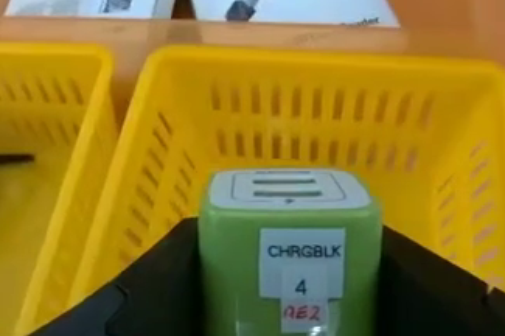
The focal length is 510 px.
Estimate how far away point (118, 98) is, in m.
0.173
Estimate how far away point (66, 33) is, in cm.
17.5
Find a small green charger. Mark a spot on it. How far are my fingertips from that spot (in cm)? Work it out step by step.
Where the fingertips would meet: at (272, 246), depth ≈ 11.0 cm
Small green charger: at (291, 227), depth ≈ 7.9 cm
Forward = object depth - fingertip depth = 7.9 - 11.0 = -3.1 cm
Right of the fingertips ≈ 0.0 cm
Down from the fingertips ≈ -0.8 cm
Straight-line distance = sqrt(forward^2 + right^2 + down^2) = sqrt((-3.1)^2 + 0.0^2 + (-0.8)^2) = 3.2 cm
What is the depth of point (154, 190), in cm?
16.2
